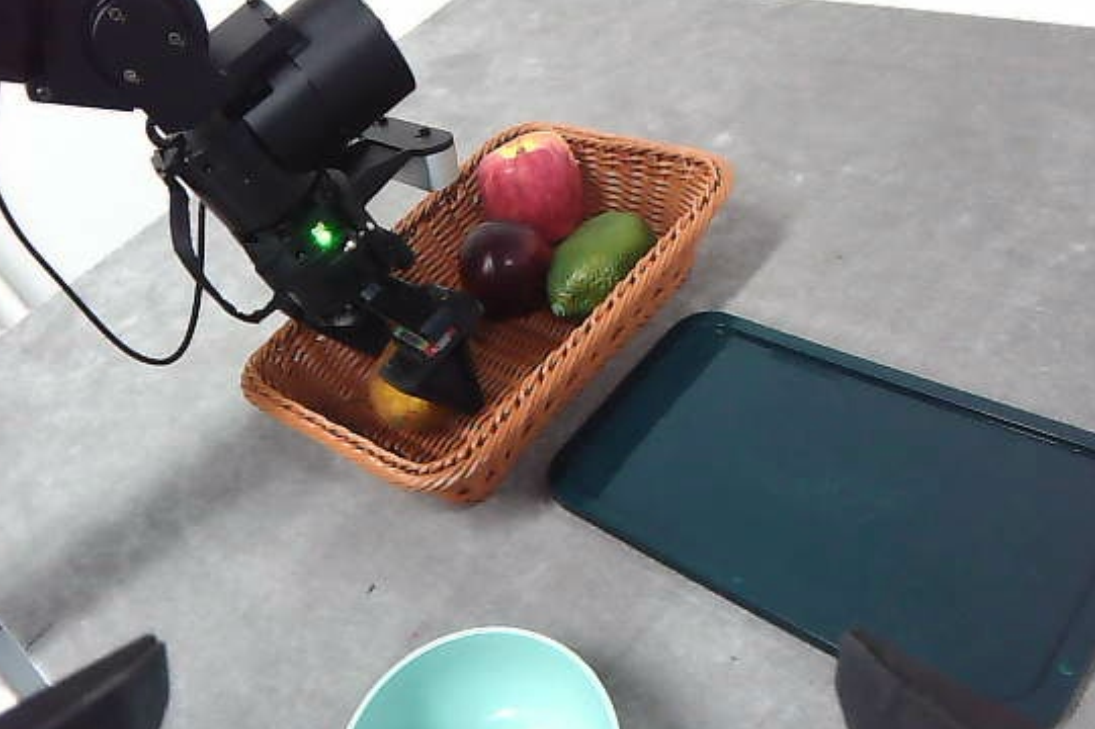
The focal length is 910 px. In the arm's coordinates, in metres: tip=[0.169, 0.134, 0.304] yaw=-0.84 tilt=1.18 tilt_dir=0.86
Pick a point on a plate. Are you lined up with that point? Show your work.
Plate: pixel (851, 487)
Where the gripper would land if it went straight down: below the image
Offset right in the image ≈ 0.098 m
Offset up in the image ≈ 0.243 m
Image right, in the arm's axes = (cos(yaw), sin(yaw)) = (cos(-0.84), sin(-0.84)) = (0.667, -0.745)
Image up, in the arm's axes = (-sin(yaw), cos(yaw)) = (0.745, 0.667)
Move = offset right * image right + offset up * image up = 0.098 * (0.667, -0.745) + 0.243 * (0.745, 0.667) = (0.246, 0.089) m
New position = tip + move = (0.169, 0.134) + (0.246, 0.089) = (0.415, 0.223) m
Distance to move = sqrt(0.246^2 + 0.089^2) = 0.262 m
Lined up (within 0.02 m)? 0.262 >= 0.02, so no
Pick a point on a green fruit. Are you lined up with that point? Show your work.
Green fruit: pixel (598, 262)
Where the gripper would land if it went straight down: below the image
Offset right in the image ≈ -0.005 m
Offset up in the image ≈ 0.393 m
Image right, in the arm's axes = (cos(yaw), sin(yaw)) = (cos(-0.84), sin(-0.84)) = (0.667, -0.745)
Image up, in the arm's axes = (-sin(yaw), cos(yaw)) = (0.745, 0.667)
Move = offset right * image right + offset up * image up = -0.005 * (0.667, -0.745) + 0.393 * (0.745, 0.667) = (0.289, 0.266) m
New position = tip + move = (0.169, 0.134) + (0.289, 0.266) = (0.458, 0.400) m
Distance to move = sqrt(0.289^2 + 0.266^2) = 0.393 m
Lined up (within 0.02 m)? 0.393 >= 0.02, so no
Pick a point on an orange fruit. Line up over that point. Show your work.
Orange fruit: pixel (401, 408)
Where the gripper would land if it went straight down: below the image
Offset right in the image ≈ -0.134 m
Offset up in the image ≈ 0.328 m
Image right, in the arm's axes = (cos(yaw), sin(yaw)) = (cos(-0.84), sin(-0.84)) = (0.667, -0.745)
Image up, in the arm's axes = (-sin(yaw), cos(yaw)) = (0.745, 0.667)
Move = offset right * image right + offset up * image up = -0.134 * (0.667, -0.745) + 0.328 * (0.745, 0.667) = (0.155, 0.319) m
New position = tip + move = (0.169, 0.134) + (0.155, 0.319) = (0.324, 0.453) m
Distance to move = sqrt(0.155^2 + 0.319^2) = 0.355 m
Lined up before moving (within 0.02 m)? 0.355 >= 0.02, so no
